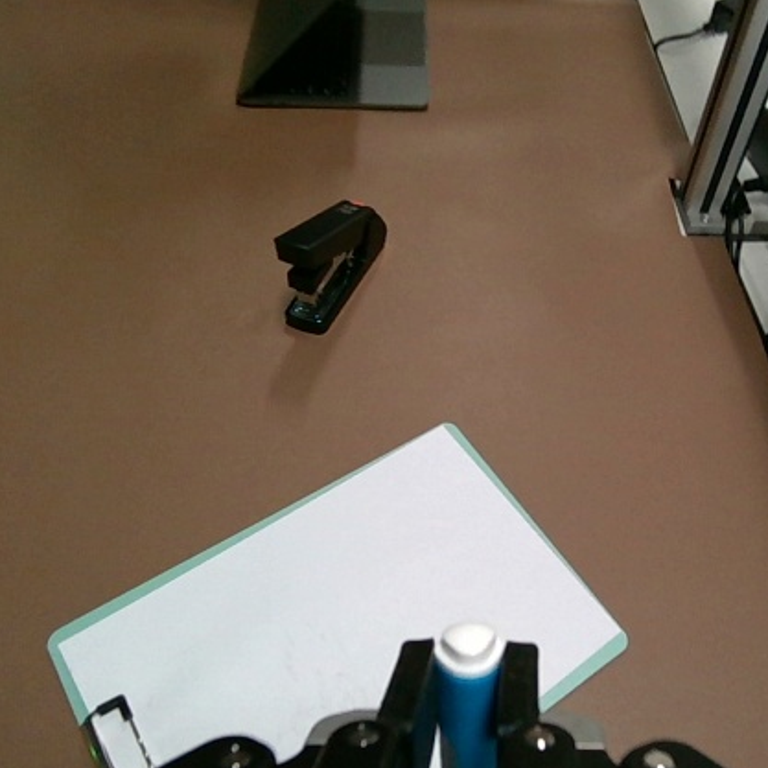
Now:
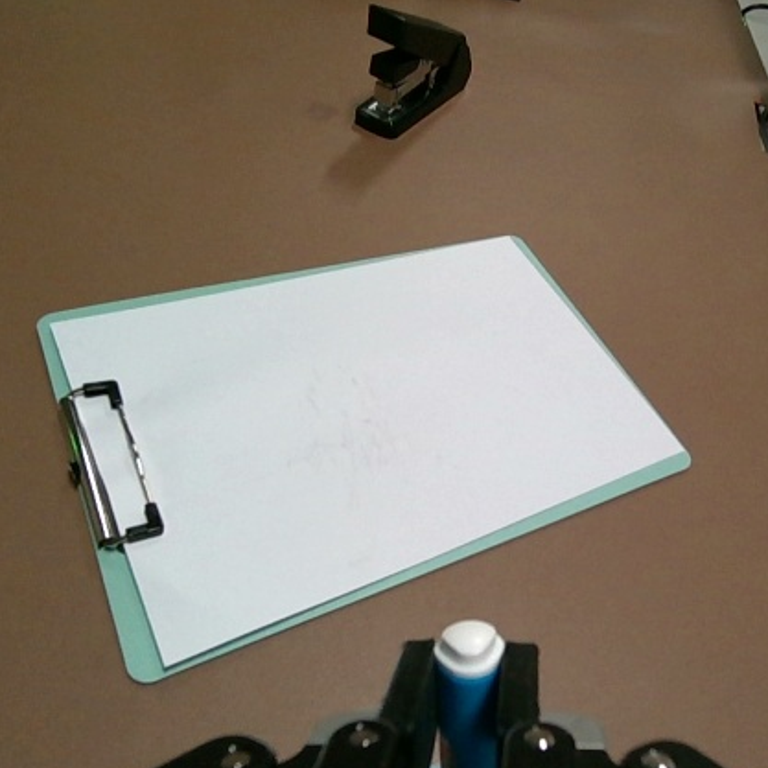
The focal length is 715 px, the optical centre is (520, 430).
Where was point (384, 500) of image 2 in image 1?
hidden
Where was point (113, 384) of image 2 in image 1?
[121, 698]
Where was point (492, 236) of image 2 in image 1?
[428, 429]
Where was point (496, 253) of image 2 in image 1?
[433, 449]
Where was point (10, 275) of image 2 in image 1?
[15, 596]
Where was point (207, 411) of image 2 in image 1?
[203, 701]
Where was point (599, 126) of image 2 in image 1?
[518, 255]
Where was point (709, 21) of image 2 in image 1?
[621, 73]
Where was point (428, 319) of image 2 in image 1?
[379, 546]
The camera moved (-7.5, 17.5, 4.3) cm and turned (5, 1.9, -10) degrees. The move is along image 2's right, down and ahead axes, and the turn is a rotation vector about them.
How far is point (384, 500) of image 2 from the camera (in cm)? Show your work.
Match in image 1: hidden, so can't triangulate
Depth by eye ≈ 36.1 cm
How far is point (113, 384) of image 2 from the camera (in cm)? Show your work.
Match in image 1: (121, 698)
Lens distortion: small
Corrected for the turn = (121, 698) rotated by (-5, -1.9, 10) degrees = (27, 697)
Parallax in y = 697 − 384 = 313 px
Pixels from centre = 697 − 430 = 267 px
Depth = (focal length × move down − pixels from centre × move ahead) / parallax = (715 × 17.5 − 267 × 4.3) / 313 = (12512.5 − 1148.1) / 313 = 11364.4 / 313 = 36.3 cm
